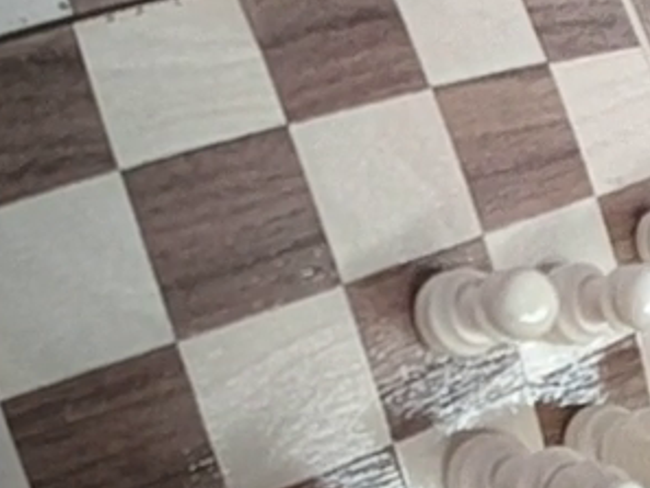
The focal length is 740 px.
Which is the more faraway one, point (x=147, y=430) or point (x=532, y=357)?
point (x=532, y=357)
